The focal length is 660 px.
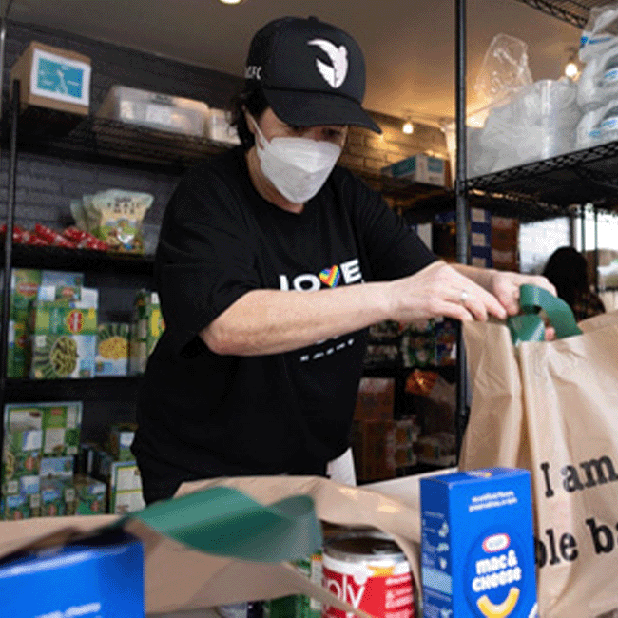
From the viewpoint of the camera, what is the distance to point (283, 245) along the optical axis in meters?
1.17

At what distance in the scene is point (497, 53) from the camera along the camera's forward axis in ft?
6.14

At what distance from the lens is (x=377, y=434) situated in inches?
137

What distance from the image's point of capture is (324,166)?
3.99ft

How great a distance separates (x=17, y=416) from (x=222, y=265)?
6.28 ft

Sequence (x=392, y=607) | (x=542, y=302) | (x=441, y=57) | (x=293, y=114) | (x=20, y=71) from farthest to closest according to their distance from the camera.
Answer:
(x=441, y=57) → (x=20, y=71) → (x=293, y=114) → (x=542, y=302) → (x=392, y=607)

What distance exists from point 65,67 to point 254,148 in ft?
5.44

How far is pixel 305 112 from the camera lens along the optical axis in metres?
1.04

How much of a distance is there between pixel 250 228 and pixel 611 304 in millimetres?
1539

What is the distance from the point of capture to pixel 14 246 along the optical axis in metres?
2.53

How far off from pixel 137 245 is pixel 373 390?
4.90ft

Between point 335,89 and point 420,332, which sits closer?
point 335,89

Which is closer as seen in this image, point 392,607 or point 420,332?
point 392,607

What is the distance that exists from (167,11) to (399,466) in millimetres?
2512

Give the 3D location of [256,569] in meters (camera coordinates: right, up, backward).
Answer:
(-0.04, -0.22, -0.55)

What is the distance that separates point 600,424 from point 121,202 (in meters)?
2.41

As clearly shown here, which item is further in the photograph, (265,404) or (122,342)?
(122,342)

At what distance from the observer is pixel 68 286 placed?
263cm

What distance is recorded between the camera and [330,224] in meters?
1.26

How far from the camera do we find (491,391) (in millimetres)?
703

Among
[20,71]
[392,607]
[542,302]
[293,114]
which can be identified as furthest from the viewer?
[20,71]

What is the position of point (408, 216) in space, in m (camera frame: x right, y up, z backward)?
(0.62, 0.58, -4.09)

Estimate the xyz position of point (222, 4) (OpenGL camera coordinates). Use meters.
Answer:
(-0.36, 1.28, -2.76)
